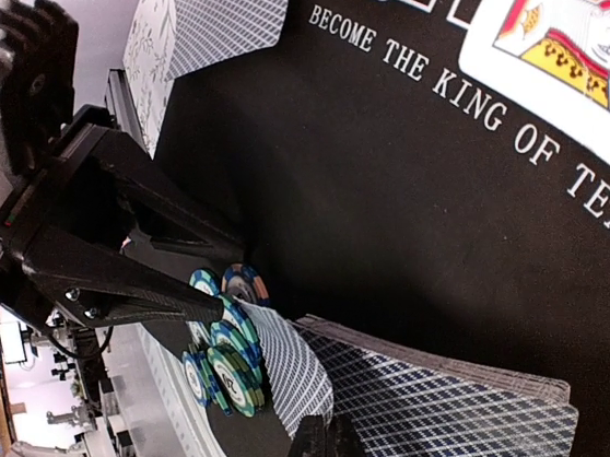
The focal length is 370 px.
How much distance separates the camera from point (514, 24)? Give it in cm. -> 6.5 cm
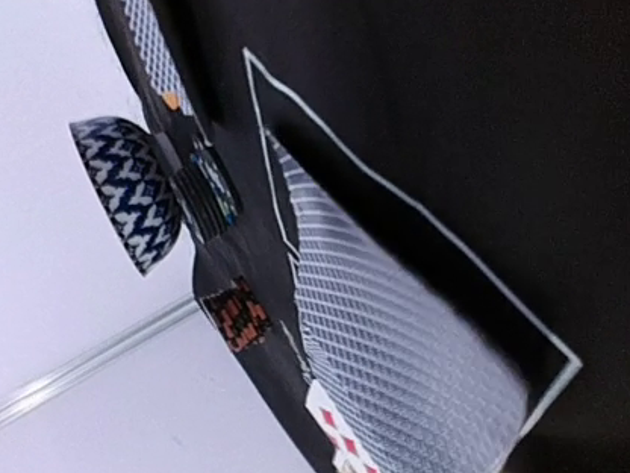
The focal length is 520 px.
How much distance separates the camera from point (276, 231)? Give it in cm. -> 17.2 cm
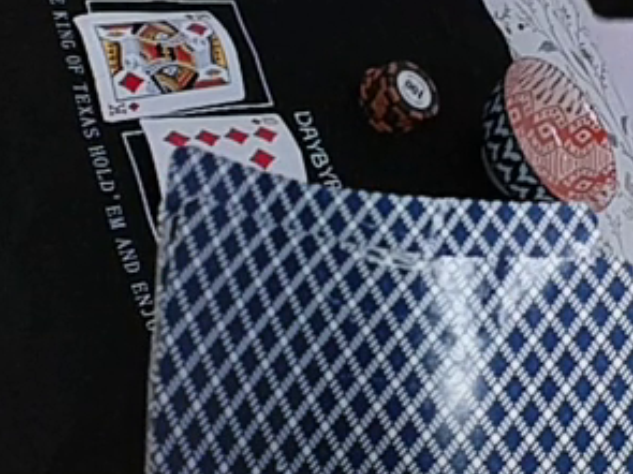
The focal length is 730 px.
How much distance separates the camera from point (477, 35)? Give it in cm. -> 54.4 cm
